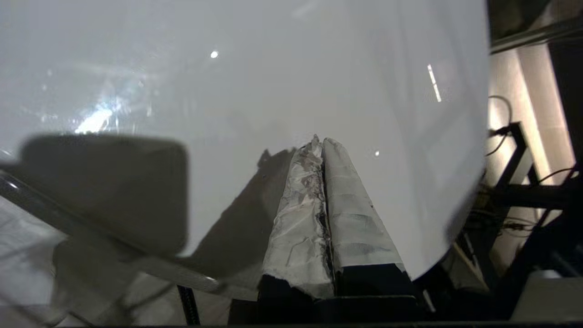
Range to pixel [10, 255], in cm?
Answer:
approx. 42.3 centimetres
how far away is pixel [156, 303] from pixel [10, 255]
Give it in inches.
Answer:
approx. 9.0 inches
